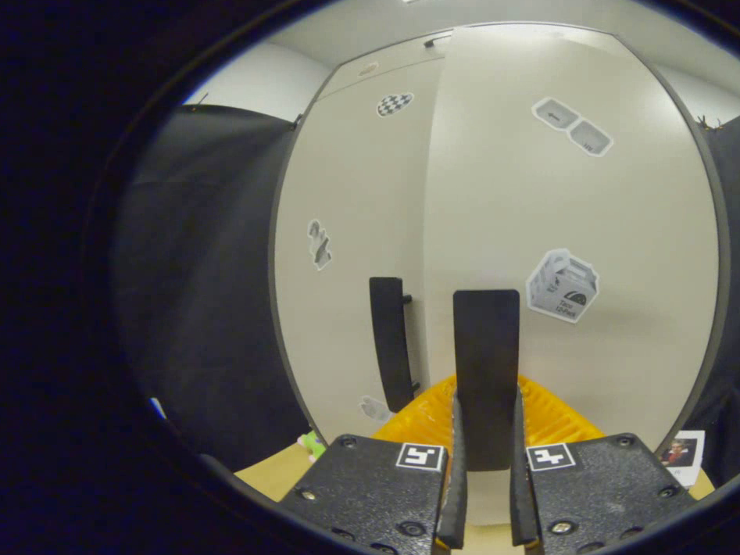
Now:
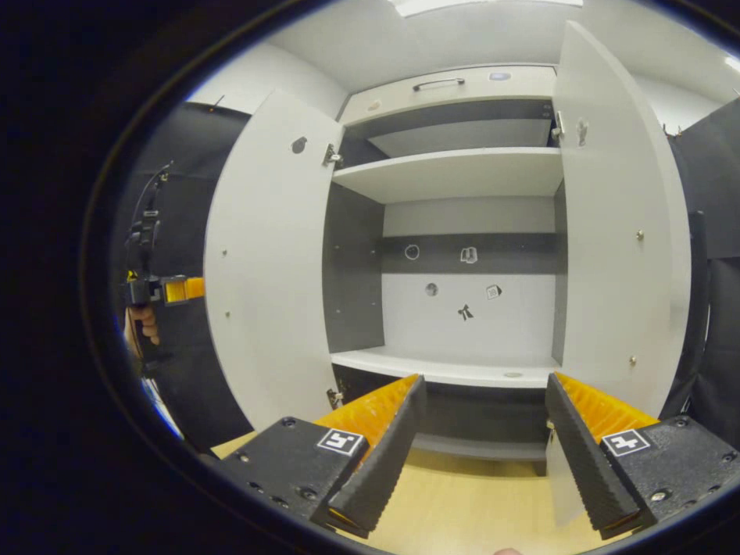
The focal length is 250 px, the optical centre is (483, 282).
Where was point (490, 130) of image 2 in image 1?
hidden
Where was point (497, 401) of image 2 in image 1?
hidden
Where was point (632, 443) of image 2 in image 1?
on the gripper
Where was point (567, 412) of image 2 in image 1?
on the gripper
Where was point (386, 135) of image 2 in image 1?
hidden
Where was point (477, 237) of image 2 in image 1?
hidden
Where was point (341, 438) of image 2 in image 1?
on the gripper
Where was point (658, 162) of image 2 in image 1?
moved
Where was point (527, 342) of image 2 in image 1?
hidden
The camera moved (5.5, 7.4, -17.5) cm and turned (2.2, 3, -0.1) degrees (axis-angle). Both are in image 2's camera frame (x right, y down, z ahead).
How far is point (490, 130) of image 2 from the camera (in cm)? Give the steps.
In image 1: hidden, so can't triangulate
Depth ≈ 50.5 cm
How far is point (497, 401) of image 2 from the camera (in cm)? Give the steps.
In image 1: hidden, so can't triangulate
Depth ≈ 64.1 cm
